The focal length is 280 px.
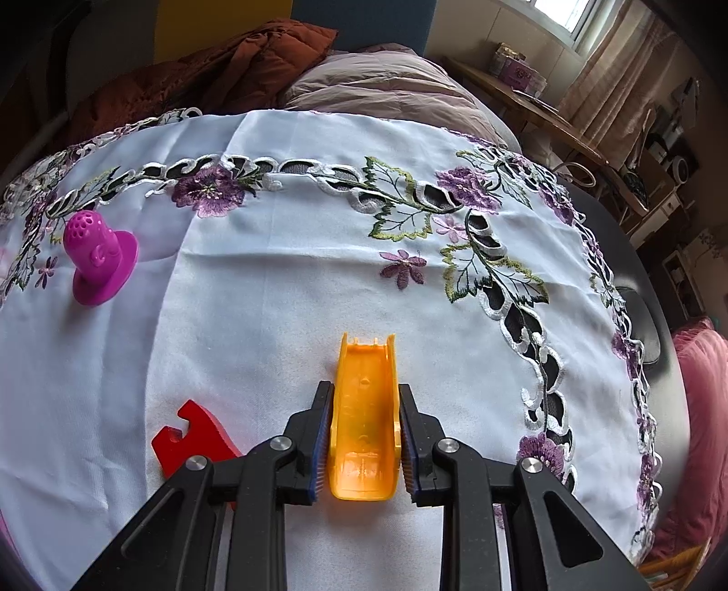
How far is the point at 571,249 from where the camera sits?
8.92 inches

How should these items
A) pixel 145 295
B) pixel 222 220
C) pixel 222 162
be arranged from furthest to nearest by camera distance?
pixel 222 162 → pixel 222 220 → pixel 145 295

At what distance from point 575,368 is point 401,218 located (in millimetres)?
167

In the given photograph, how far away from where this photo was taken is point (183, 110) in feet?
0.731

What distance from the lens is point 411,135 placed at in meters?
0.241

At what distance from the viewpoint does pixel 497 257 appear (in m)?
0.187

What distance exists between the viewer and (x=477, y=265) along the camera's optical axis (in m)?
0.177

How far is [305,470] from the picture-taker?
71 millimetres

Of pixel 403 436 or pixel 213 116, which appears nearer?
pixel 403 436

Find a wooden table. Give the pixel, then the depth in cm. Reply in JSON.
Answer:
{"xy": [532, 112], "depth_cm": 47.2}

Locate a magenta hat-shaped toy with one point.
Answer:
[98, 257]

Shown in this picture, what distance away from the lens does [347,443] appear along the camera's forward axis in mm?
99

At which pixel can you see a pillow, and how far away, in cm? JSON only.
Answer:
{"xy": [387, 91], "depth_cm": 31.8}

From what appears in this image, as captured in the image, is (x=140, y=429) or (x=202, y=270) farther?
(x=202, y=270)

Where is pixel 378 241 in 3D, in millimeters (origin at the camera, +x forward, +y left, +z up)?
(167, -10, 47)

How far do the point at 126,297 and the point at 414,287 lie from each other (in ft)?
0.553

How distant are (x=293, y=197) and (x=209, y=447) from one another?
154 mm

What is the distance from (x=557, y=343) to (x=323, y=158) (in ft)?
0.742

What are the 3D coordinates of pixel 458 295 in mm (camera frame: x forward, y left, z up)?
(163, -59, 14)

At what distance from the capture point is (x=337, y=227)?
0.542ft
